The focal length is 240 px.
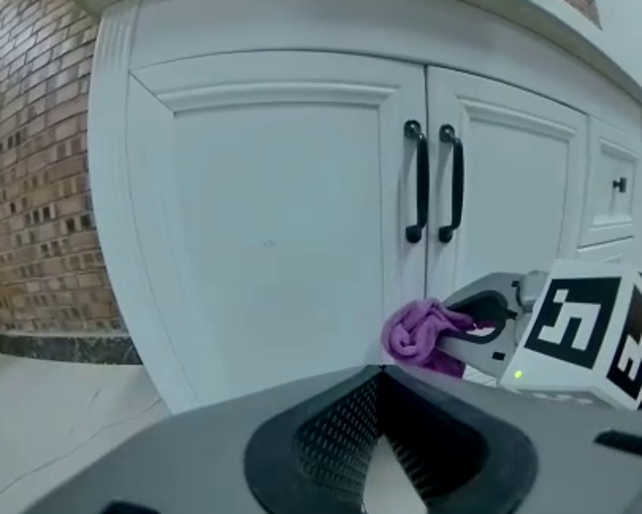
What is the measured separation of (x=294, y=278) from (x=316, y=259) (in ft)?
0.095

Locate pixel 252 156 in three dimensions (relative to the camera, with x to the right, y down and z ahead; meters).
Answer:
(-0.062, -0.087, 0.203)

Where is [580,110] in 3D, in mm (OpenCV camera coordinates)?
(365, -223, 183)

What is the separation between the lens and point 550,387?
0.075 metres

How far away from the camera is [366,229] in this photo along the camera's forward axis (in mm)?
228

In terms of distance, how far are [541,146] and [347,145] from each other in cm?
25.5

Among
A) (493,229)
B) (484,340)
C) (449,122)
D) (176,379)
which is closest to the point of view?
(484,340)

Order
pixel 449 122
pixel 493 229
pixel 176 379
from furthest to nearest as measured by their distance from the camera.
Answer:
pixel 176 379, pixel 493 229, pixel 449 122

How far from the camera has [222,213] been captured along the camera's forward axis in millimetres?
216

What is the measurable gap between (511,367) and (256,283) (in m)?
0.222

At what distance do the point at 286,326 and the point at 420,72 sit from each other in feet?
0.960

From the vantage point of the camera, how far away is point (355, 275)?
0.241m

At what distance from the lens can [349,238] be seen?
0.230m

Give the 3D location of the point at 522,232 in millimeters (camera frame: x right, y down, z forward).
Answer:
(256, -32, 237)

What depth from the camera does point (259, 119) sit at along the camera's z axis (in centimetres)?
19.5

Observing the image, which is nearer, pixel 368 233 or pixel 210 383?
pixel 368 233

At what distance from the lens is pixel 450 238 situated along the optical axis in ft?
0.744

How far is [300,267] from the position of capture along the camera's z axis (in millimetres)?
235

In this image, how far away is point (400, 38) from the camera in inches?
6.73

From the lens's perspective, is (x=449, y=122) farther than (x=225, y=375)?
No

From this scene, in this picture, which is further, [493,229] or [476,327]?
[493,229]

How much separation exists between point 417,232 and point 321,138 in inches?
5.03

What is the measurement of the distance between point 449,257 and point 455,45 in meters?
0.235
